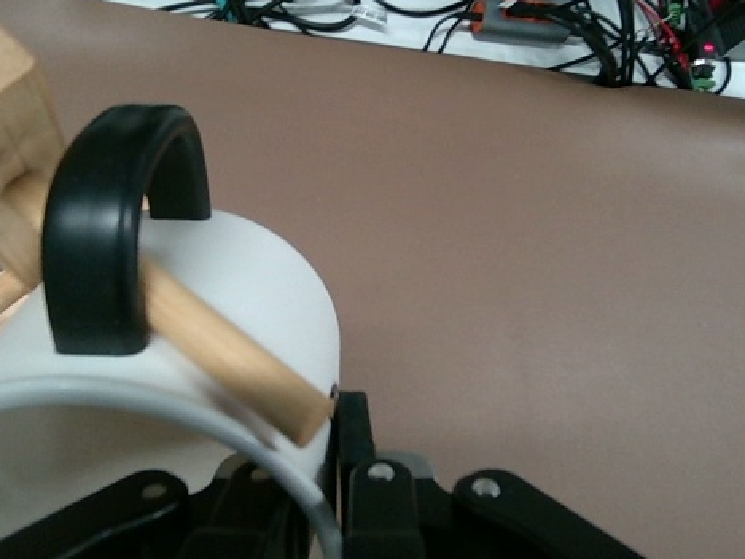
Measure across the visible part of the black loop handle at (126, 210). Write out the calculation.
True size: about 4.5 cm
Edge pixels: (126, 105), (126, 354)
Size in pixels = 354 - 105 = 249 px
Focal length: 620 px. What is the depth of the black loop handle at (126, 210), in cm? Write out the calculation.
Depth = focal length * true size / size in pixels = 620 * 4.5 / 249 = 11.2 cm
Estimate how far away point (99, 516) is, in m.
0.103
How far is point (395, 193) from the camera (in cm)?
50.3
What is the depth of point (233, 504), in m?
0.108
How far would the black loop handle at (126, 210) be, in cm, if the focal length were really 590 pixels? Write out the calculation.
Depth = focal length * true size / size in pixels = 590 * 4.5 / 249 = 10.7 cm
